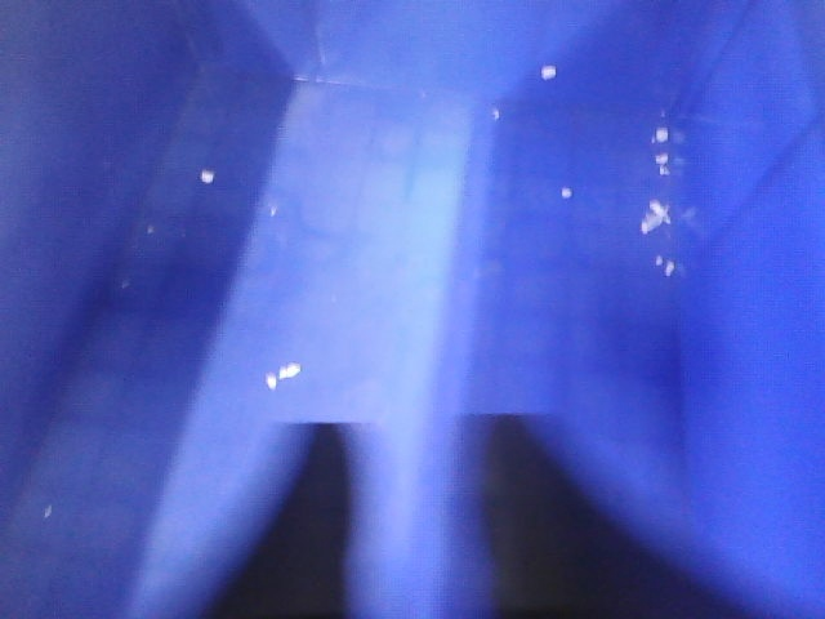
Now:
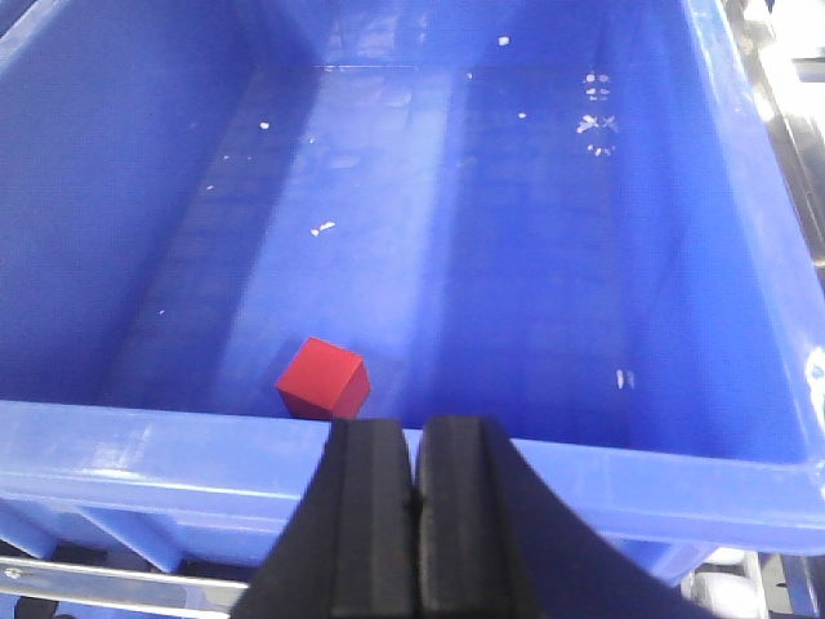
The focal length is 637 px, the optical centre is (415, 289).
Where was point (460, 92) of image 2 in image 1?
[483, 141]
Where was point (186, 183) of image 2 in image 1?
[87, 290]
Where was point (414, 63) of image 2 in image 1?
[421, 85]
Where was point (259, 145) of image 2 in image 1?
[199, 210]
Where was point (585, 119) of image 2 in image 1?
[653, 208]
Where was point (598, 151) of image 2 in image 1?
[670, 268]
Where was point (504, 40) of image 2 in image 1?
[550, 72]
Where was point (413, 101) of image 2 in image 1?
[416, 151]
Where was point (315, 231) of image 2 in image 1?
[271, 380]
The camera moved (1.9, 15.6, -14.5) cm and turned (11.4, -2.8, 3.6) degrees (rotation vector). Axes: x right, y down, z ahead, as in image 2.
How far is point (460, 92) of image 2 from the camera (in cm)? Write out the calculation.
In image 1: (483, 141)
Lens distortion: small
Without the rotation = (483, 141) rotated by (-11.4, 2.8, -3.6) degrees = (507, 265)
Shift in y = 265 - 92 = 173 px
Pixels from centre = 265 - 289 = -24 px
Depth = (focal length · move down - pixels from centre · move ahead) / shift = (637 · 15.6 - (-24) · (-14.5)) / 173 = (9937.2 - 348) / 173 = 9589.2 / 173 = 55.4 cm
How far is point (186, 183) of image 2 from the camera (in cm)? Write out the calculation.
In image 1: (87, 290)
Lens distortion: small
Without the rotation = (87, 290) rotated by (-11.4, 2.8, -3.6) degrees = (123, 437)
Shift in y = 437 - 183 = 254 px
Pixels from centre = 437 - 289 = 148 px
Depth = (focal length · move down - pixels from centre · move ahead) / shift = (637 · 15.6 - 148 · (-14.5)) / 254 = (9937.2 - (-2146)) / 254 = 12083.2 / 254 = 47.6 cm
